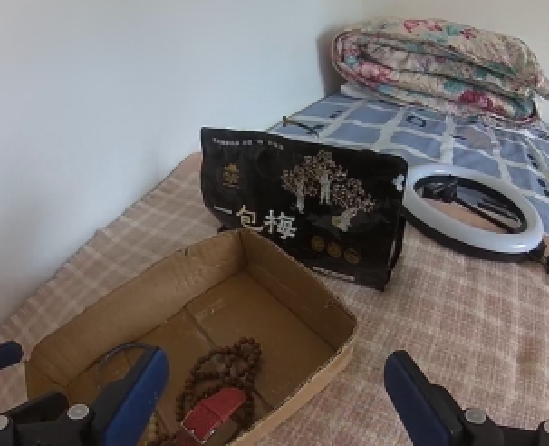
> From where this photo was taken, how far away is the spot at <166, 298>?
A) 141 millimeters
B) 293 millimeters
B) 293 millimeters
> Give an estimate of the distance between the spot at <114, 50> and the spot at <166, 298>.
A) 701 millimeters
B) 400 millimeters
B) 400 millimeters
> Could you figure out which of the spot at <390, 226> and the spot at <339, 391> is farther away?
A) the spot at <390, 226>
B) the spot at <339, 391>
A) the spot at <390, 226>
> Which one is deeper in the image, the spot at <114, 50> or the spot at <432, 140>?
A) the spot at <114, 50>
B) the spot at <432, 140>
B) the spot at <432, 140>
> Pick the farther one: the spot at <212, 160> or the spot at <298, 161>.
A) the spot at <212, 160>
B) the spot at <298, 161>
A) the spot at <212, 160>
